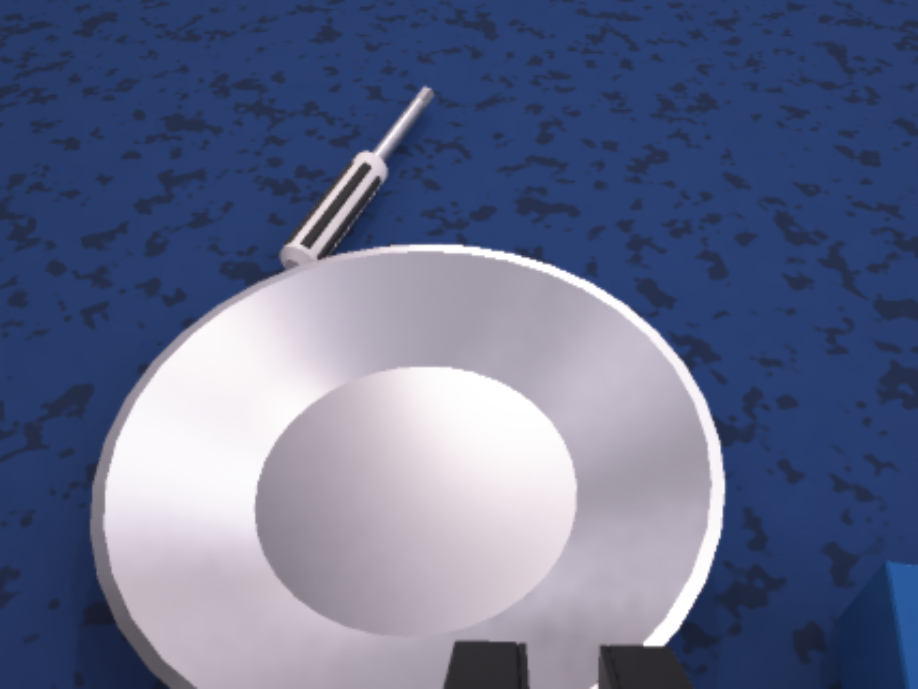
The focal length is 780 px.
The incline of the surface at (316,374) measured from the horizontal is 28 degrees.
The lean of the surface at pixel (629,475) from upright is 56 degrees.
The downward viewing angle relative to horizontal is 46 degrees.
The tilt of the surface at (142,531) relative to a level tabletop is 35 degrees.
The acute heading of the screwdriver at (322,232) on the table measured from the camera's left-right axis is 69 degrees.
